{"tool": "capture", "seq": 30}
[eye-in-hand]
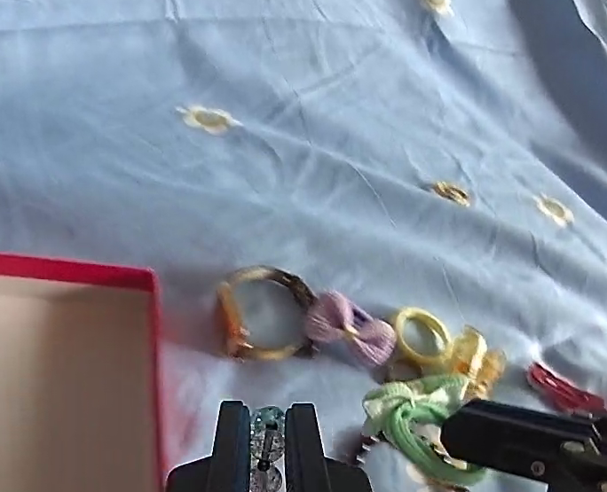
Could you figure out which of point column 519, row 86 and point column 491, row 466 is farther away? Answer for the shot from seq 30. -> point column 519, row 86
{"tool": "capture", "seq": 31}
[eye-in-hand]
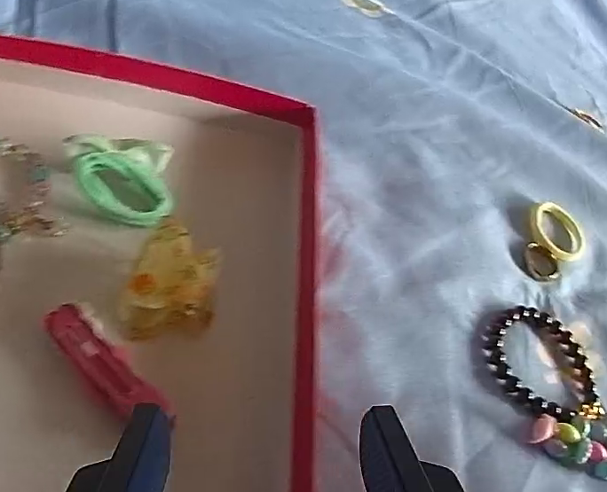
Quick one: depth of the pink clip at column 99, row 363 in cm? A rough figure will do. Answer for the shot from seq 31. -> about 17 centimetres
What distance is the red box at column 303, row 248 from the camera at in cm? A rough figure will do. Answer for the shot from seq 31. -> about 22 centimetres
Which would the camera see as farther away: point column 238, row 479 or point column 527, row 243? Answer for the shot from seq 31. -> point column 527, row 243
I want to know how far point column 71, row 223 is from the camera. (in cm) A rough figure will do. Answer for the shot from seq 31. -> about 21 centimetres
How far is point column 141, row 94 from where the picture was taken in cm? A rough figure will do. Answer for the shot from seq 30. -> about 42 centimetres
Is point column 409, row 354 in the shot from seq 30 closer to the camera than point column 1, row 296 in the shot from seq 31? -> no
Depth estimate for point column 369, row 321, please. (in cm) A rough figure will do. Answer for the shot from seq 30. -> about 30 centimetres
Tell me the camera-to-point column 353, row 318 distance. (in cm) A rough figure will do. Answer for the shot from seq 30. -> about 30 centimetres
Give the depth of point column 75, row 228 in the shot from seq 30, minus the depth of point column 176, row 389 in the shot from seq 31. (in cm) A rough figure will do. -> 12 centimetres
